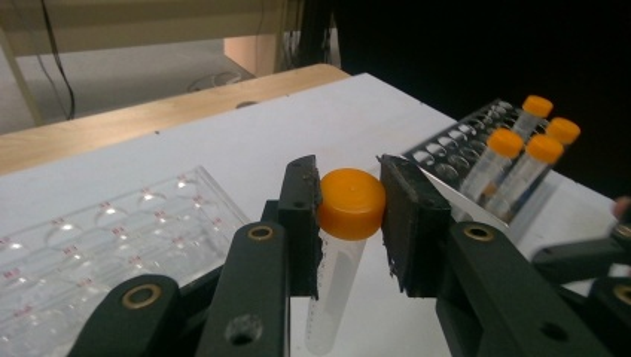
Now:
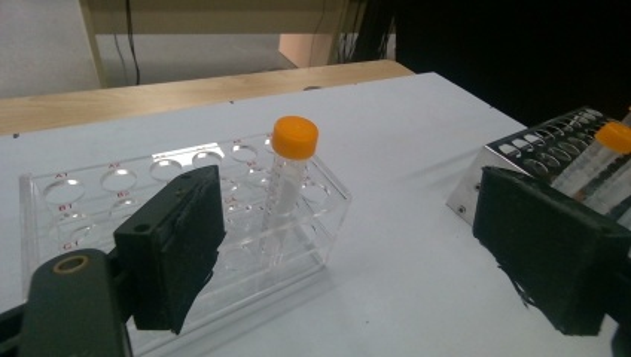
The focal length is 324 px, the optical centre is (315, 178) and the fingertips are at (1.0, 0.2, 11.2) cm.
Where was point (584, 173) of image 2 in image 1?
[485, 175]
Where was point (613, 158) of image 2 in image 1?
[504, 161]
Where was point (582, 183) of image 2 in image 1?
[485, 185]
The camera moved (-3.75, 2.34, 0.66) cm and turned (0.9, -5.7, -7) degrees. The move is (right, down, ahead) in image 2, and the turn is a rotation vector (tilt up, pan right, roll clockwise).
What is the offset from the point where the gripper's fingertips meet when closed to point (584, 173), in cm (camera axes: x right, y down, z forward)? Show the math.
Match in image 1: (485, 175)
Lens distortion: small
With the camera's turn undone = (485, 175) rotated by (-0.9, 5.7, 7) degrees = (527, 204)
Disparity in x = 527 − 584 = -57 px
Pixels from centre = 527 − 315 = 212 px
Depth = (focal length × move right − pixels from centre × move ahead) / disparity = (324 × (-3.75) − 212 × 0.66) / (-57) = (-1215 − 139.92) / (-57) = -1354.92 / (-57) = 23.8 cm
Right of the camera ≈ 20.0 cm
Down from the camera ≈ -0.4 cm
Offset = (right, down, depth) − fingertips = (20.0, -0.4, 23.8) − (1.0, 0.2, 11.2) = (19.0, -0.6, 12.6) cm
Between the fingers? no
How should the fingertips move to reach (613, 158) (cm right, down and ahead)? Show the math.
Match in image 1: (504, 161)
Lens distortion: small
With the camera's turn undone = (504, 161) rotated by (-0.9, 5.7, 7) degrees = (550, 192)
Disparity in x = 550 − 613 = -63 px
Pixels from centre = 550 − 315 = 235 px
Depth = (focal length × move right − pixels from centre × move ahead) / disparity = (324 × (-3.75) − 235 × 0.66) / (-63) = (-1215 − 155.1) / (-63) = -1370.1 / (-63) = 21.7 cm
Right of the camera ≈ 20.2 cm
Down from the camera ≈ -1.4 cm
Offset = (right, down, depth) − fingertips = (20.2, -1.4, 21.7) − (1.0, 0.2, 11.2) = (19.2, -1.6, 10.5) cm
Between the fingers? no
